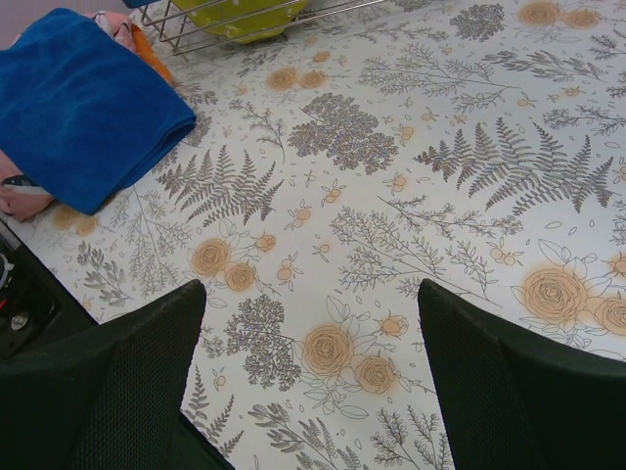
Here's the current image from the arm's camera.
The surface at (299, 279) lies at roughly 334 mm from the camera.
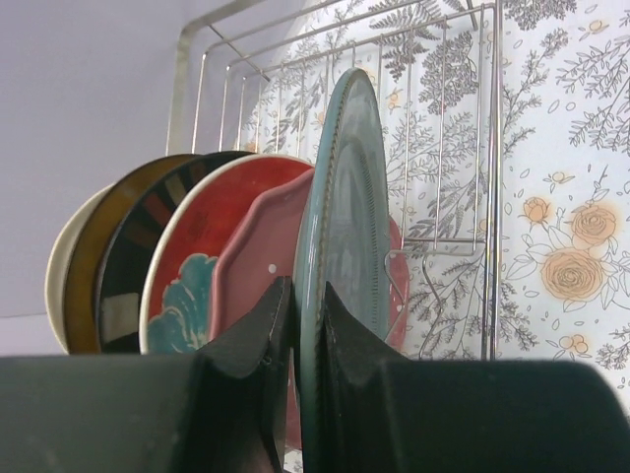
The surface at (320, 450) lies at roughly 96 mm from the camera.
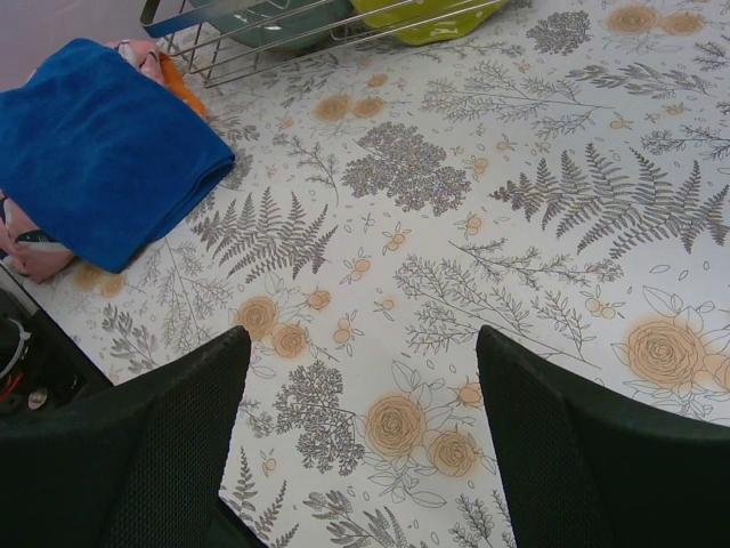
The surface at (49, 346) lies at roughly 423 mm from the camera.
